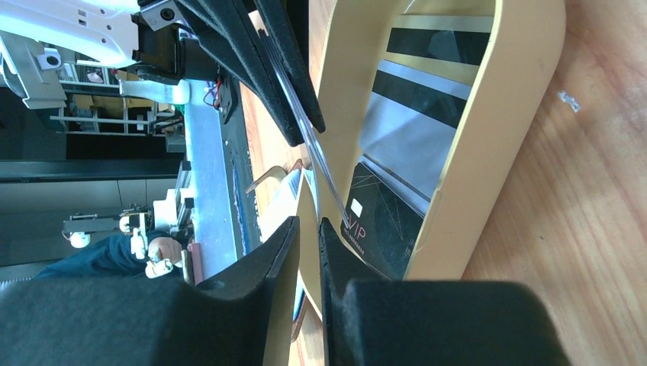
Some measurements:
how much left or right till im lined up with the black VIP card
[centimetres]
right 4.1
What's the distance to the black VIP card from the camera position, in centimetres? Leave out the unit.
18.9
